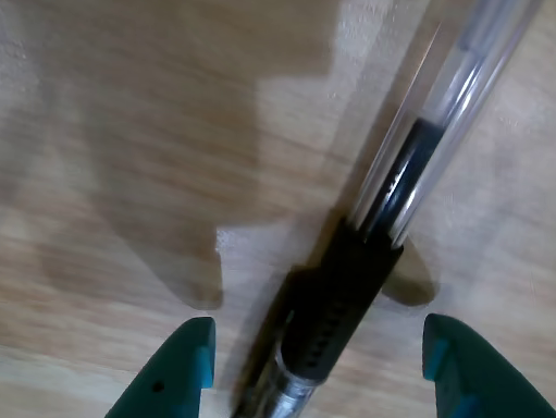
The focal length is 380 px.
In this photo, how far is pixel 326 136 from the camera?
0.345 ft

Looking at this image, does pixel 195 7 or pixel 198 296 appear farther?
pixel 198 296

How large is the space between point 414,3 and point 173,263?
0.304 ft

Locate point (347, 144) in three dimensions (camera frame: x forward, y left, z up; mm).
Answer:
(107, -18, 17)

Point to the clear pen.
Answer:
(415,160)

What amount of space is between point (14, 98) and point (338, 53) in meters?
0.08

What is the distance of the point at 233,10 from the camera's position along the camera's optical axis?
8.9cm

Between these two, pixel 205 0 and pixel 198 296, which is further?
pixel 198 296

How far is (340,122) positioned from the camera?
104mm

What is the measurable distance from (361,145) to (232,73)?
0.04m

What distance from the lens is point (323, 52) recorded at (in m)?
0.10

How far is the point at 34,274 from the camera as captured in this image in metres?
0.11

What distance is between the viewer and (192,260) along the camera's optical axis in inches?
4.66

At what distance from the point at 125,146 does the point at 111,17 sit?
1.18 inches

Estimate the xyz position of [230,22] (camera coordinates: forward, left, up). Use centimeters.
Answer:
(9.0, 1.1, 4.3)

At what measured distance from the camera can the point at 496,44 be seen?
95mm

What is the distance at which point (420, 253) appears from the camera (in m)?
0.12
